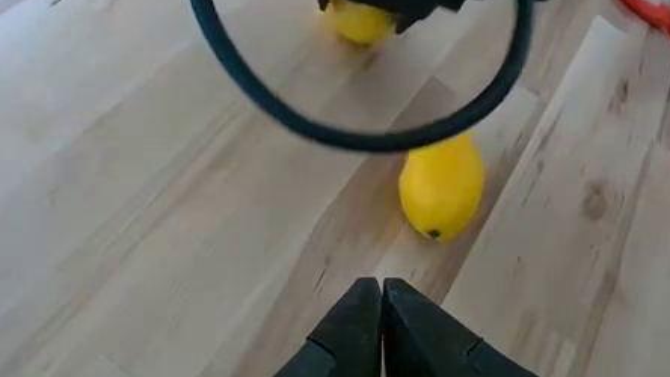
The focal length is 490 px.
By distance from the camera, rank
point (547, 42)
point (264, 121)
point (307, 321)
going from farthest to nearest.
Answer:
point (547, 42) > point (264, 121) > point (307, 321)

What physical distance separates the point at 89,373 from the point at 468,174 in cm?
21.5

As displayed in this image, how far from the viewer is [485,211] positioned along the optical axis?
0.321 m

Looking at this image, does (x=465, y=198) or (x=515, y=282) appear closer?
(x=465, y=198)

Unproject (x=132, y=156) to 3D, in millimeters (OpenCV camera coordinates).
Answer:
(-113, -18, 274)

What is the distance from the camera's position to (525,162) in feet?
1.152

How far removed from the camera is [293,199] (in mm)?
288

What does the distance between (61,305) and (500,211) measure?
262mm

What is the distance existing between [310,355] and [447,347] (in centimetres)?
2.0

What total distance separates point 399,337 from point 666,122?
1.428 ft

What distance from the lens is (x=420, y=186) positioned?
27.0cm

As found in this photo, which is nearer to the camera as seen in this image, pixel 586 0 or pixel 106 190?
pixel 106 190

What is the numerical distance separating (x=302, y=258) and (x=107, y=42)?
178 millimetres

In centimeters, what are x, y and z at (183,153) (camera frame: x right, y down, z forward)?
(-8.7, -2.0, 28.3)

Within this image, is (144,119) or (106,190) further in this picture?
(144,119)

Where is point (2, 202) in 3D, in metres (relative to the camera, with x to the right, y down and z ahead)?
(-0.167, 0.007, 0.244)

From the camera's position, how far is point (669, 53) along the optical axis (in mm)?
460

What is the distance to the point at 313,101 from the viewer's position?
324mm

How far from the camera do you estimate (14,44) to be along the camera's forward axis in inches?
11.25

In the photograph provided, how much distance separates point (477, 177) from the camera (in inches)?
10.77

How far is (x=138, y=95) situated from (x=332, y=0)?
13.4 centimetres

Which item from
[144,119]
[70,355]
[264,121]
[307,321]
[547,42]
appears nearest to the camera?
[70,355]

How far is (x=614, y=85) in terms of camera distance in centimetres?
41.8
